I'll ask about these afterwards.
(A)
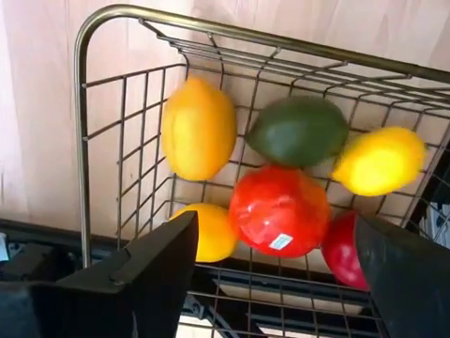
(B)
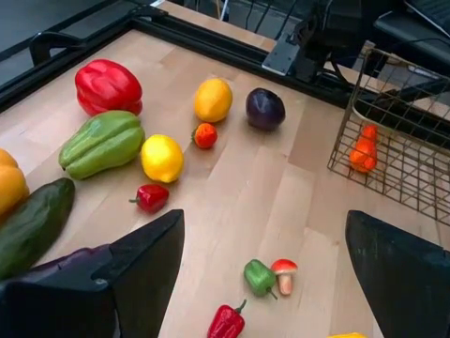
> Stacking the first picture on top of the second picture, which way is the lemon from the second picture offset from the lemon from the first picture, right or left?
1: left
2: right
1
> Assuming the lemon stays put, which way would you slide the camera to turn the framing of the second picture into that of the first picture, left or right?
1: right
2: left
2
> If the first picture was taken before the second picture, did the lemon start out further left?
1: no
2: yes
1
